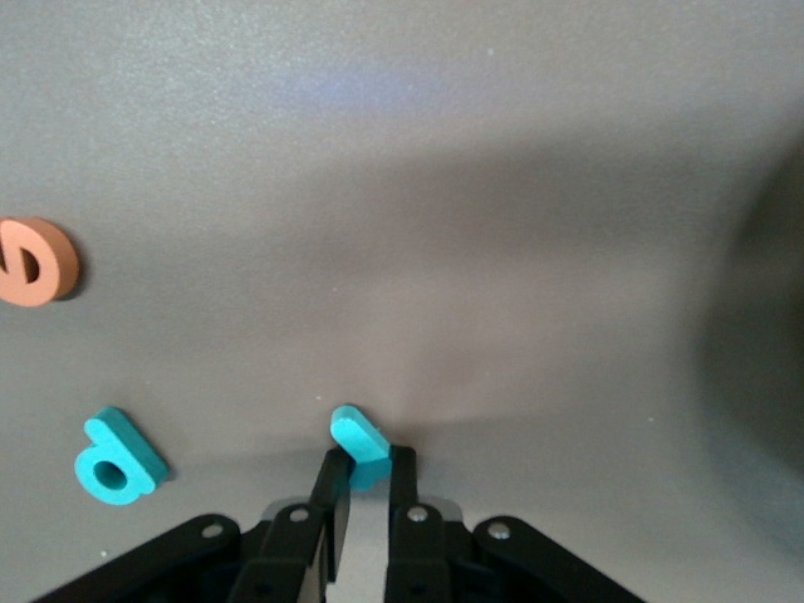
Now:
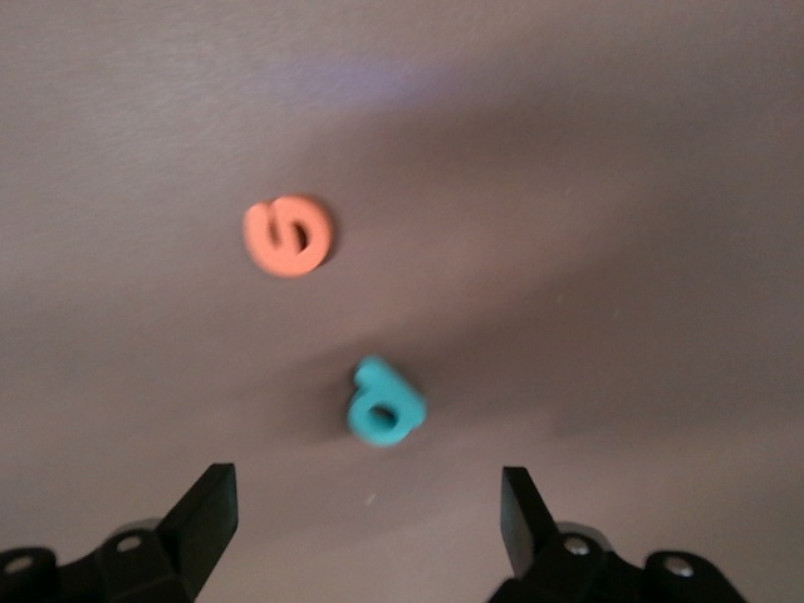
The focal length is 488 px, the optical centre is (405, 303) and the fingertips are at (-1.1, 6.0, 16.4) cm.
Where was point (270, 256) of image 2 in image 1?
out of view
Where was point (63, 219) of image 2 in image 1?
out of view
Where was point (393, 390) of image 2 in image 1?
[122, 450]
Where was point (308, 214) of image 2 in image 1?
[40, 244]
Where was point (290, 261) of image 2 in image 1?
[16, 290]
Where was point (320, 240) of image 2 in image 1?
[53, 276]
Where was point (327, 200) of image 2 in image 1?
[74, 234]
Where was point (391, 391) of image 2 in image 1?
[119, 450]
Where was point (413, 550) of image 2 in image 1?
out of view
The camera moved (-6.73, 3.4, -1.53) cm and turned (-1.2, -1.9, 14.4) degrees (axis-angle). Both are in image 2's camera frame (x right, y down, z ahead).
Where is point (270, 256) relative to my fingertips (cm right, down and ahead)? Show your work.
Same point in image 1: out of view, so can't triangulate
Estimated depth ~ 15.7 cm
Right of the camera = (x - centre x) * depth / focal length = (270 - 405) * 15.7 / 488 = -4.3 cm
Down from the camera = (y - centre y) * depth / focal length = (256 - 303) * 15.7 / 488 = -1.5 cm
Offset = (right, down, depth) - fingertips = (-4.3, -1.5, 15.7) - (-1.1, 6.0, 16.4) = (-3.2, -7.5, -0.7) cm
Is that point where the fingertips would close? no
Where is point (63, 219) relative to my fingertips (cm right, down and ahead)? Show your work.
Same point in image 1: out of view, so can't triangulate
Estimated depth ~ 16.1 cm
Right of the camera = (x - centre x) * depth / focal length = (63 - 405) * 16.1 / 488 = -11.3 cm
Down from the camera = (y - centre y) * depth / focal length = (219 - 303) * 16.1 / 488 = -2.8 cm
Offset = (right, down, depth) - fingertips = (-11.3, -2.8, 16.1) - (-1.1, 6.0, 16.4) = (-10.2, -8.8, -0.3) cm
Is that point where the fingertips would close? no
